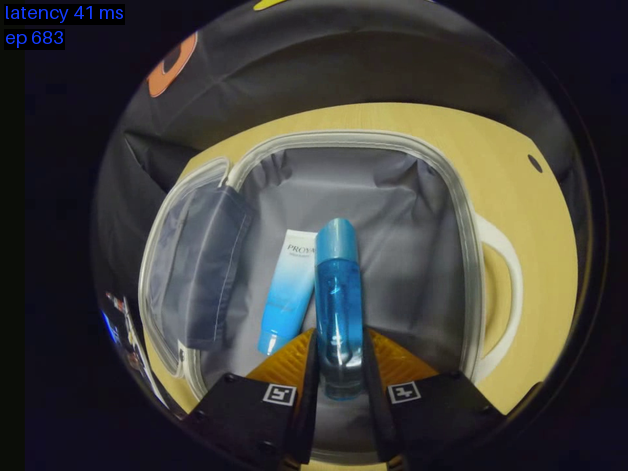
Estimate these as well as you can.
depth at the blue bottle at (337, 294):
0.154 m.
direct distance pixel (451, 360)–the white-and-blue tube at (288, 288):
0.144 m.
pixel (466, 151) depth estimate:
0.249 m.
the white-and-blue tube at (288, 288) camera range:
0.167 m.
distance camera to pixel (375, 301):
0.168 m.
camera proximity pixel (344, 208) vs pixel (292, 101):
Pixel (344, 208).
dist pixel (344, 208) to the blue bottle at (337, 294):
0.116 m.
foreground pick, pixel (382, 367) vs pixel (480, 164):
Pixel (382, 367).
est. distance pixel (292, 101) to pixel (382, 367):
0.580 m.
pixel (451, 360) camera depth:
0.092 m.
